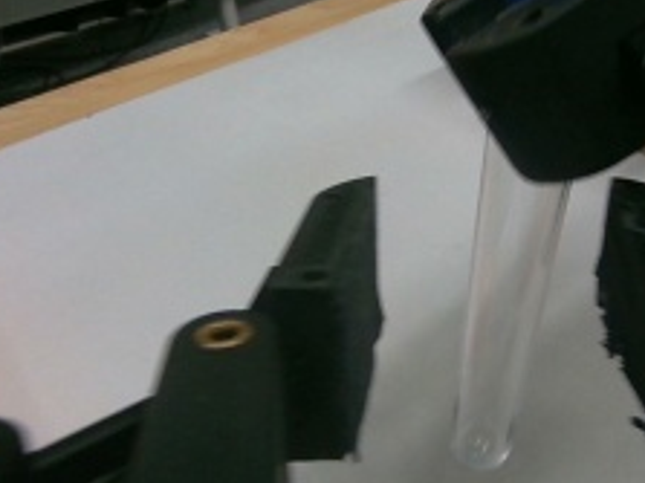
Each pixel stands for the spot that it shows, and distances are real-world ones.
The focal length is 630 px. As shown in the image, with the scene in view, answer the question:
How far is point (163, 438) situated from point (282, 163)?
30.0cm

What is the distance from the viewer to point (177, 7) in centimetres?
221.6

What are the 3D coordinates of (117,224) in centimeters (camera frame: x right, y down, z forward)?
(-9.8, -0.9, 33.0)

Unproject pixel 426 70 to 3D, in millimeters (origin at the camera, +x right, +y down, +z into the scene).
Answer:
(71, -116, 418)

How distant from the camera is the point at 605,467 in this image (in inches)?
7.76

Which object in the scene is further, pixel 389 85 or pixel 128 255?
pixel 389 85

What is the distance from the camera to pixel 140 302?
0.938 ft

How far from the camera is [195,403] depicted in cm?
6.4

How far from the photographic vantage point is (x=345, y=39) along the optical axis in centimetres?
46.8

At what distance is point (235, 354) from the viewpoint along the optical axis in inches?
2.81

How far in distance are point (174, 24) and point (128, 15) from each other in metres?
0.17

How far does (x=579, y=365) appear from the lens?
22.8 cm

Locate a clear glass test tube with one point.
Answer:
(498, 325)

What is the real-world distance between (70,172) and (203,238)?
0.11m

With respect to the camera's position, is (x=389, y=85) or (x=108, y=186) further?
(x=389, y=85)

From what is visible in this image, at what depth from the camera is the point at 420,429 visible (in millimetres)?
220

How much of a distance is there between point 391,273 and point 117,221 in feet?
0.47

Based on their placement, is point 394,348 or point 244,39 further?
point 244,39
